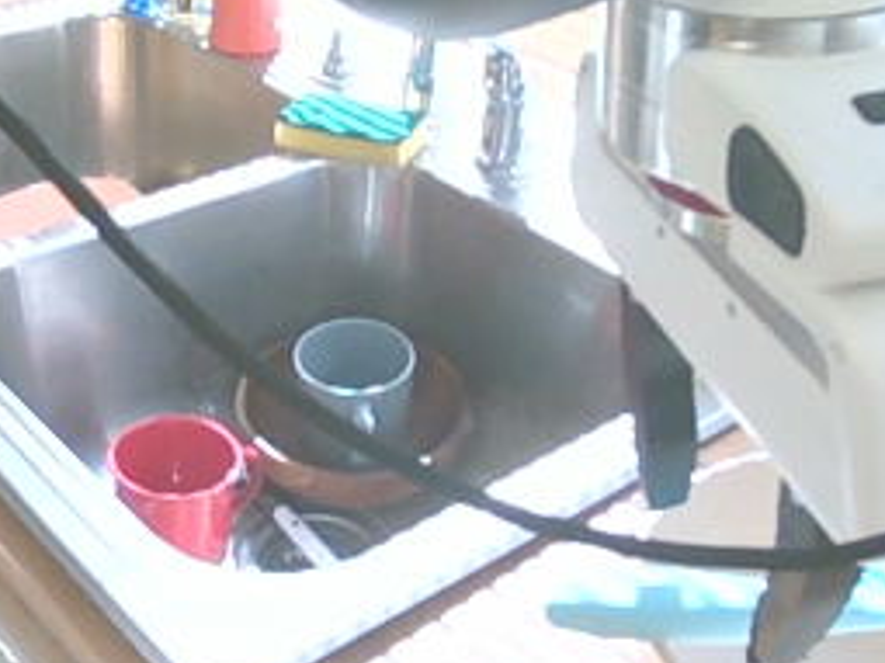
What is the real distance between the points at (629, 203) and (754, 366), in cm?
8.7
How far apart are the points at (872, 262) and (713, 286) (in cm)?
8.8
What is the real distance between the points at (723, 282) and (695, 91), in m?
0.070
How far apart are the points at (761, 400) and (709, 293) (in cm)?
3.7
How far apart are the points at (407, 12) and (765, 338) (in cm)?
14.0
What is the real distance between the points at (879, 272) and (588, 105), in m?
0.170
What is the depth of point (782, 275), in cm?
32.1
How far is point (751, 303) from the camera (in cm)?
36.4
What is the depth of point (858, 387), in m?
0.306
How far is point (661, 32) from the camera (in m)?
0.329
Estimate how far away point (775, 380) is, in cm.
35.6
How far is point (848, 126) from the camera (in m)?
0.305
